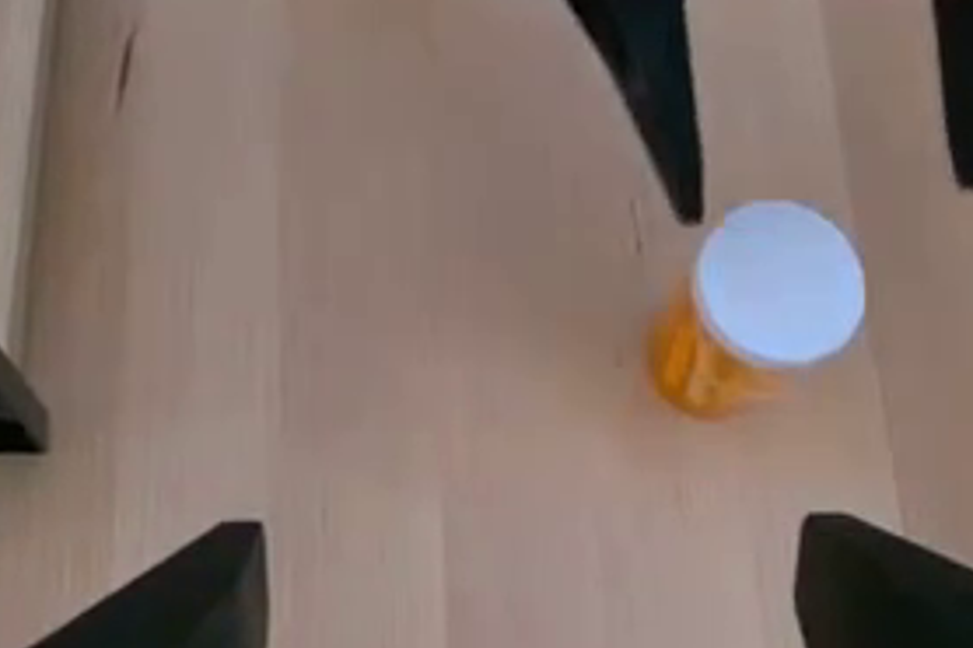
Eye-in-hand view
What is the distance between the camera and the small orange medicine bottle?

29.3 cm

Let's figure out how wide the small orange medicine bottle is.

3.9 cm

